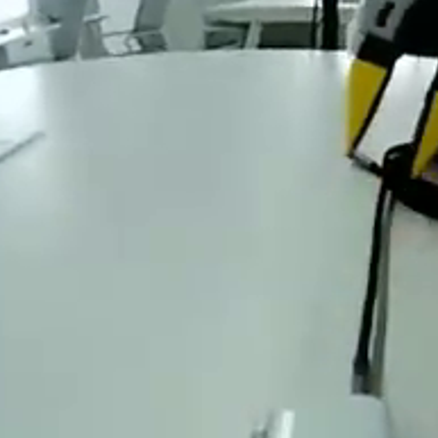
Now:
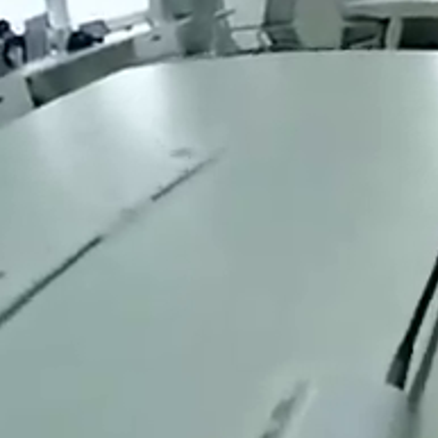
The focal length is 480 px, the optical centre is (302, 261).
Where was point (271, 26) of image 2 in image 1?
[140, 31]
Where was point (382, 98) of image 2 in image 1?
[184, 92]
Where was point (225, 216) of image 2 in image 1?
[21, 188]
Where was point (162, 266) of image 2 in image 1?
out of view
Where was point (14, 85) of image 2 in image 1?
out of view
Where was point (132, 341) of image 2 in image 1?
out of view
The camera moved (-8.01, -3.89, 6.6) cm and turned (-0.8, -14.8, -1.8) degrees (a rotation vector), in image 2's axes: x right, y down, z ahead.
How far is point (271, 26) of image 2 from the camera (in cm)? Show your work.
Match in image 1: (140, 31)
Lens distortion: too large to triangulate
Depth by eye ≈ 318.3 cm
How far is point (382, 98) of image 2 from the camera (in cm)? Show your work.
Match in image 1: (184, 92)
Lens distortion: too large to triangulate
Depth by eye ≈ 49.7 cm
